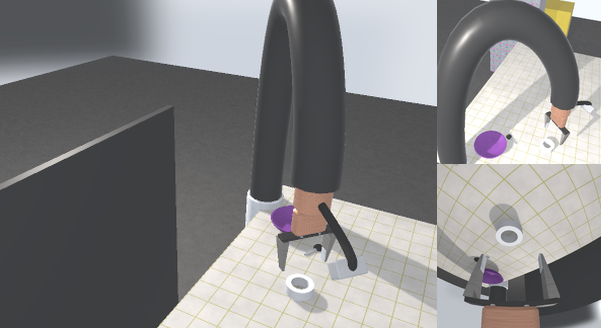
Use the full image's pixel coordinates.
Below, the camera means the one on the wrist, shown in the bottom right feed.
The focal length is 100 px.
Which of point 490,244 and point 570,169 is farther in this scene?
point 490,244

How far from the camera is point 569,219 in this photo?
6.77 inches

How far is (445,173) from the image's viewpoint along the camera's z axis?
0.095m

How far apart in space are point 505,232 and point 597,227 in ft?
0.733

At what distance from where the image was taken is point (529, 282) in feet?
2.386

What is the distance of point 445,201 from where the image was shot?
132mm

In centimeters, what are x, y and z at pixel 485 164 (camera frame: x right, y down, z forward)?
(-4.9, -11.5, 9.9)

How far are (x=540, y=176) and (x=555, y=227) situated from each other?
107mm

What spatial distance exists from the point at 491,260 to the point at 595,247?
0.608 m

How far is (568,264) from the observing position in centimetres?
57.8

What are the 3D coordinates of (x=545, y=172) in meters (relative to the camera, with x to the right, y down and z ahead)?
(0.037, -0.107, 0.110)

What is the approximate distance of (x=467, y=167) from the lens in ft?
0.319

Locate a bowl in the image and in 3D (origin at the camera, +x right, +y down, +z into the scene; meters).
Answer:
[491, 277], at (-0.104, 0.119, 0.349)

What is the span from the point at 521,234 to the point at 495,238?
65 millimetres

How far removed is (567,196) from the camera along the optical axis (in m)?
0.137

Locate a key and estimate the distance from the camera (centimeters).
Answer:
[476,259], 26.0 centimeters

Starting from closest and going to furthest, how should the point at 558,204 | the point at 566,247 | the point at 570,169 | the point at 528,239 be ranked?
the point at 570,169, the point at 558,204, the point at 528,239, the point at 566,247

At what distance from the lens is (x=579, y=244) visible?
22.9 centimetres

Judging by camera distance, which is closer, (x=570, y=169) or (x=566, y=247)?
(x=570, y=169)
